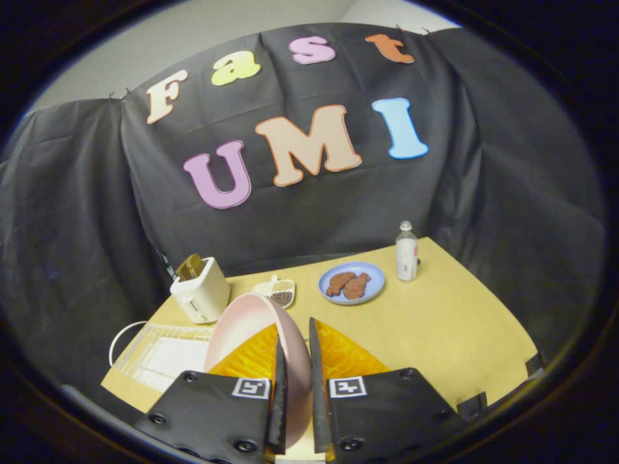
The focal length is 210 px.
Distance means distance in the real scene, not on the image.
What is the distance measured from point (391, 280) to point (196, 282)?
568 mm

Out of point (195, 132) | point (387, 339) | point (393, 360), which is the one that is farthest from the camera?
point (195, 132)

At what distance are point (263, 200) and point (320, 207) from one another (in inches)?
9.26

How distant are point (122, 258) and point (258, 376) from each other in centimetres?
100.9

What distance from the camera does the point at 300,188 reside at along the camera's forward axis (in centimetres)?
82.1

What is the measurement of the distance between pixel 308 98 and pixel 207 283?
0.852m

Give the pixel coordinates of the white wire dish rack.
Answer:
(158, 355)

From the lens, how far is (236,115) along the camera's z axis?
0.714m

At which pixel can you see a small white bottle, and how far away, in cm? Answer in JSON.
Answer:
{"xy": [406, 252], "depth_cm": 51.8}

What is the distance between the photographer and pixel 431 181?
708mm

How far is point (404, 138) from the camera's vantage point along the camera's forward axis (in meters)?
0.694

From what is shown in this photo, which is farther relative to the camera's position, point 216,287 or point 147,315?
point 147,315

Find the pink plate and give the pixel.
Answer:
(244,319)

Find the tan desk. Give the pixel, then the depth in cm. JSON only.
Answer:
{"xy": [438, 322], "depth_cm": 37.9}

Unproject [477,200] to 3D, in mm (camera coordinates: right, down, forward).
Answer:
(721, -163, 682)

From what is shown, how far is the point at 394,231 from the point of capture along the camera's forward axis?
811 millimetres

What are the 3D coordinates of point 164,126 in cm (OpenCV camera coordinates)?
(-69.5, -60.2, 71.4)

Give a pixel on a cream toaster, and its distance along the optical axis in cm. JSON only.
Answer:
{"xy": [201, 290], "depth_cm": 52.0}

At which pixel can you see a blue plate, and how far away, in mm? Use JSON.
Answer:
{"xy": [352, 282], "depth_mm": 596}

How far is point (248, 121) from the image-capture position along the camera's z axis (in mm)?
726

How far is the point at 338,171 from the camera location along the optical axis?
2.580 feet

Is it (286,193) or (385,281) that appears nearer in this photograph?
(385,281)

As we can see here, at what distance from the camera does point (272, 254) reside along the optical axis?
0.940 metres
